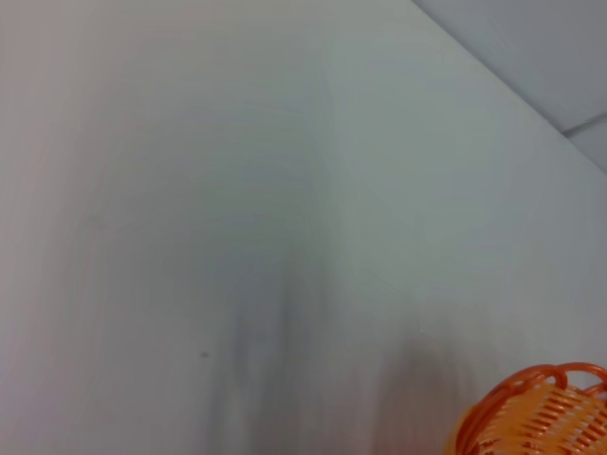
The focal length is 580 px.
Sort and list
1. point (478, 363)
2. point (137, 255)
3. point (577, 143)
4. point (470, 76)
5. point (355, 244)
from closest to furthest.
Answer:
point (137, 255), point (355, 244), point (478, 363), point (470, 76), point (577, 143)

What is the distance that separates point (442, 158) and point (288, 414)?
190 mm

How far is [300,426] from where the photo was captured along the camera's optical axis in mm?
190

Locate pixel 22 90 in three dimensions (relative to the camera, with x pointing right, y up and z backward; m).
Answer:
(-0.077, 0.039, -0.163)

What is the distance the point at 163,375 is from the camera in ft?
0.53

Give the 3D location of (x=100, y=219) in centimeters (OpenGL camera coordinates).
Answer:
(-5.6, 0.3, -16.5)

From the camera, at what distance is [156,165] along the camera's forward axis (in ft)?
0.61

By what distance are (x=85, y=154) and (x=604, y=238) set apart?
44.6 cm

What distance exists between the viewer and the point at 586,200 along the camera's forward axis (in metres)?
0.48

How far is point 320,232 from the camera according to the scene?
23.0 centimetres

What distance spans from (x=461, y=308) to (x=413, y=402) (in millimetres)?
68

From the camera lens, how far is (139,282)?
0.546 ft

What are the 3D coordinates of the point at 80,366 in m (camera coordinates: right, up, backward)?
(-0.055, -0.034, -0.147)

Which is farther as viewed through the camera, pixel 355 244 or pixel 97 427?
pixel 355 244

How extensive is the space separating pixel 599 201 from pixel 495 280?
251mm

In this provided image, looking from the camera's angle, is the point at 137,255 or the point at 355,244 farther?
the point at 355,244

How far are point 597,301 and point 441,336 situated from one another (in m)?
0.21

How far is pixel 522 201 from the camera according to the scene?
0.39 metres

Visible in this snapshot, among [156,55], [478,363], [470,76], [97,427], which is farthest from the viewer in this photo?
[470,76]

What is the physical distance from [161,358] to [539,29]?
1.140 ft

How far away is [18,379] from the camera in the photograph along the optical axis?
0.14m

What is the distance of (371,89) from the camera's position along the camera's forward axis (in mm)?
297

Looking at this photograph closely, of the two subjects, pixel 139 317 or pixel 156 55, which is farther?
pixel 156 55
